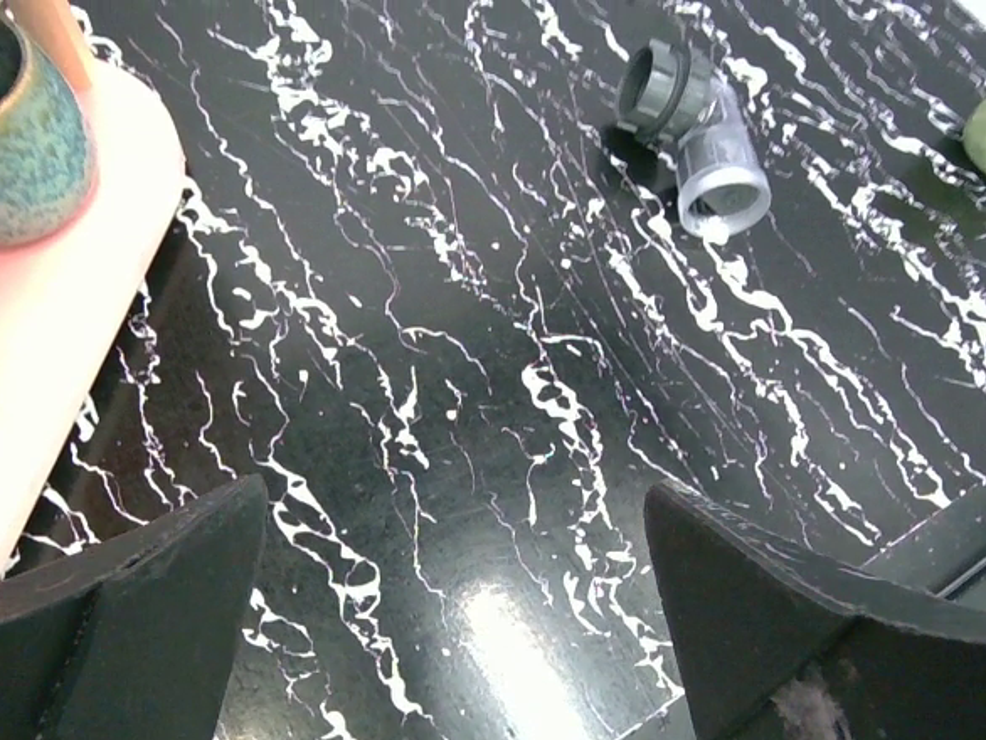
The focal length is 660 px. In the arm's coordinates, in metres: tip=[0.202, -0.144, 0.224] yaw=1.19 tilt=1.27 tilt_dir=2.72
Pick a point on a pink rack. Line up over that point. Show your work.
Pink rack: at (41, 372)
Going straight down, the gripper lands at: (409, 605)
Offset right in the image ≈ -0.197 m
Offset up in the image ≈ 0.108 m
Image right, in the arm's axes = (cos(yaw), sin(yaw)) = (cos(1.19), sin(1.19)) = (0.372, 0.928)
Image up, in the arm's axes = (-sin(yaw), cos(yaw)) = (-0.928, 0.372)
Move = offset right × image right + offset up × image up = -0.197 × (0.372, 0.928) + 0.108 × (-0.928, 0.372) = (-0.174, -0.143) m
Goal = tip + move = (0.202, -0.144) + (-0.174, -0.143) = (0.028, -0.287) m
Distance to move = √((-0.174)² + (-0.143)²) = 0.225 m
Lined up before moving (within 0.02 m)? 0.225 ≥ 0.02, so no
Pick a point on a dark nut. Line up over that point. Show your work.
Dark nut: at (663, 86)
Going straight down, the gripper lands at: (409, 605)
Offset right in the image ≈ 0.155 m
Offset up in the image ≈ 0.332 m
Image right, in the arm's axes = (cos(yaw), sin(yaw)) = (cos(1.19), sin(1.19)) = (0.372, 0.928)
Image up, in the arm's axes = (-sin(yaw), cos(yaw)) = (-0.928, 0.372)
Move = offset right × image right + offset up × image up = 0.155 × (0.372, 0.928) + 0.332 × (-0.928, 0.372) = (-0.250, 0.267) m
Goal = tip + move = (0.202, -0.144) + (-0.250, 0.267) = (-0.048, 0.123) m
Distance to move = √((-0.250)² + 0.267²) = 0.366 m
Lined up before moving (within 0.02 m)? 0.366 ≥ 0.02, so no
